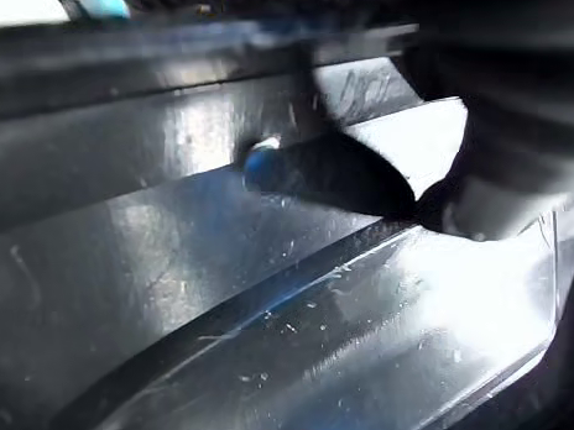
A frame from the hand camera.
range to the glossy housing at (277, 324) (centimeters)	8.3
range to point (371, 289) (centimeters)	9.5
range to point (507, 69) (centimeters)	6.3
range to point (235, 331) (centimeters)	7.7
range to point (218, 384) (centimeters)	7.9
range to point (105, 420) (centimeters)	6.3
